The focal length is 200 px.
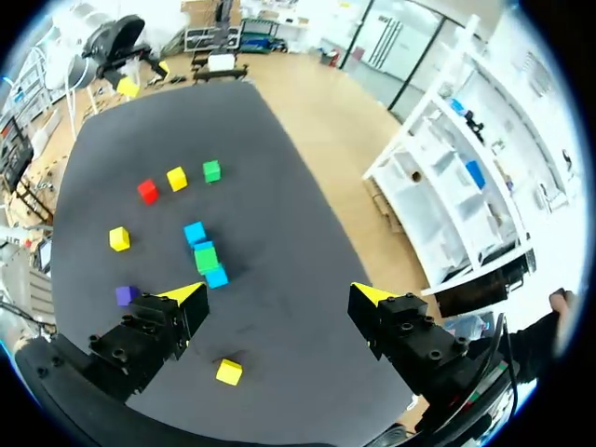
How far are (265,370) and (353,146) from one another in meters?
1.900

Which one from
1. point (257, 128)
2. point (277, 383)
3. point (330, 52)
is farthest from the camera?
point (330, 52)

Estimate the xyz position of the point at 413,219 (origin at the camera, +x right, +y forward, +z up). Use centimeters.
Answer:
(97.7, 127.0, -1.8)

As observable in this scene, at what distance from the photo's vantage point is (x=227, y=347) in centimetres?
25.0

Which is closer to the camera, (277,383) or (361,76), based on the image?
(277,383)

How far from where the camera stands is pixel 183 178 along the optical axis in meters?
0.344

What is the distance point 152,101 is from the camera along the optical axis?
0.460 m

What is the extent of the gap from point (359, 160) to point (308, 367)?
1736mm

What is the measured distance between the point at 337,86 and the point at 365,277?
302.5cm

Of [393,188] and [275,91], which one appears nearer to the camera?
[393,188]

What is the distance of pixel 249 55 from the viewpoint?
2371 mm

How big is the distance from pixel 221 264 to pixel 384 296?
0.268 meters

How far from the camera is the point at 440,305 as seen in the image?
1127 millimetres

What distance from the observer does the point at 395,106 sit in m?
2.409

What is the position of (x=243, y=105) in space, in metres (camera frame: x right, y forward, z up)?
(-0.130, 0.531, 0.344)

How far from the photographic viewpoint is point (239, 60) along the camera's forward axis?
85.95 inches

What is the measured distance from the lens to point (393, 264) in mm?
1240

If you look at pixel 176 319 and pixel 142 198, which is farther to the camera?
pixel 142 198

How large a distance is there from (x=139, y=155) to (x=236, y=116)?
286 mm

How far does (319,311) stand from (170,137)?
518 millimetres

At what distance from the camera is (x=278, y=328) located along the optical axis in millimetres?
286

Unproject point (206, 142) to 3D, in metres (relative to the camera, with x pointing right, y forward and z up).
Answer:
(-0.192, 0.428, 0.180)

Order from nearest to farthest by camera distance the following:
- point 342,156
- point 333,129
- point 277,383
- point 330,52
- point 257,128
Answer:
point 277,383, point 257,128, point 342,156, point 333,129, point 330,52
